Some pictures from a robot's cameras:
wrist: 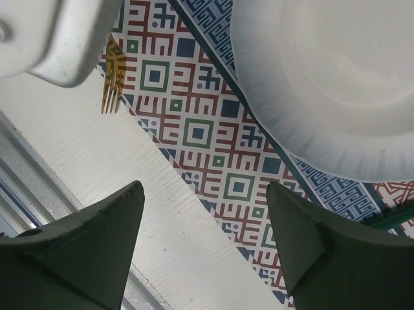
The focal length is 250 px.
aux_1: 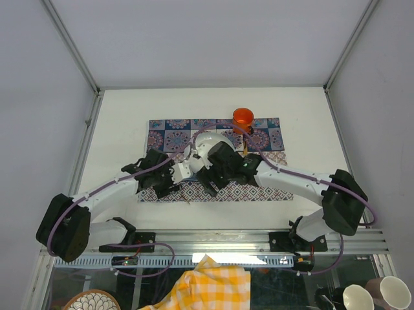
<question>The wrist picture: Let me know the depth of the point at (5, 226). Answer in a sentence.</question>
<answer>The camera is 27.6 cm from the point at (5, 226).</answer>
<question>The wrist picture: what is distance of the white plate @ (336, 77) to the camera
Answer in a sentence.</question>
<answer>I'd say 19.3 cm.</answer>
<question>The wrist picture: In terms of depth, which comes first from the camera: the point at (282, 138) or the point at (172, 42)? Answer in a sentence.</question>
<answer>The point at (282, 138) is nearer.</answer>
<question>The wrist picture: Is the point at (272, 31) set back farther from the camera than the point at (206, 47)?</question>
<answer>Nope.</answer>
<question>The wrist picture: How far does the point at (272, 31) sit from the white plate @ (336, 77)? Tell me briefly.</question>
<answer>Best guess: 6.6 cm.</answer>
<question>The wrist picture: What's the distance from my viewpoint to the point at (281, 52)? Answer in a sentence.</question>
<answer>I'd estimate 17.2 cm.</answer>
